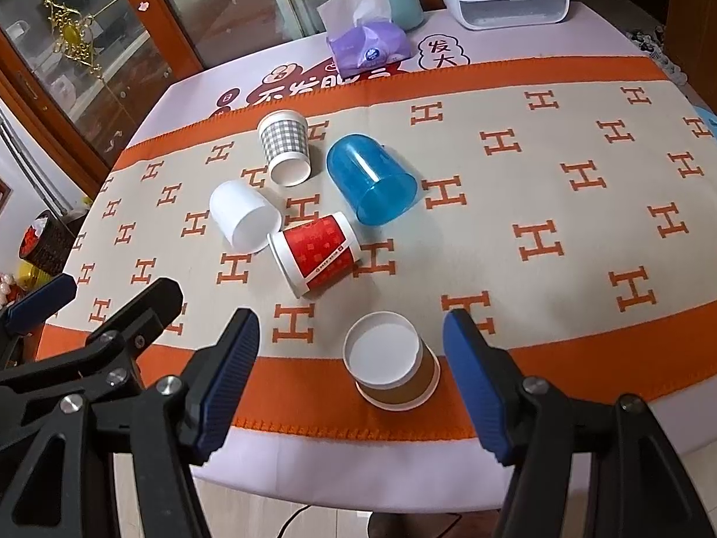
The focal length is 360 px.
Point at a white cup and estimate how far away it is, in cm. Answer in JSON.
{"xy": [241, 210], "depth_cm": 38.7}
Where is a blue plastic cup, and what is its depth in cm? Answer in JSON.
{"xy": [373, 184], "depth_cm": 34.8}
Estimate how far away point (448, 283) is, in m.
0.330
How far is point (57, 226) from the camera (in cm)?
117.7
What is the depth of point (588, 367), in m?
0.239
